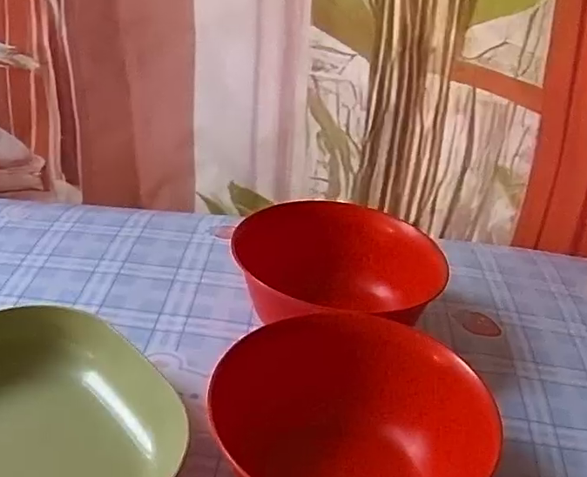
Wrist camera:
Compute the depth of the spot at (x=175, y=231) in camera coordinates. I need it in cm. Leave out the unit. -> 46.9
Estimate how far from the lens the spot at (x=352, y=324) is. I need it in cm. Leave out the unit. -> 30.0
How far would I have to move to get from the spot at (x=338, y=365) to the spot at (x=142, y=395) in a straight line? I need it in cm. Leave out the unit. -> 9.1
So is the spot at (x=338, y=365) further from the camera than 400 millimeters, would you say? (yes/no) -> no
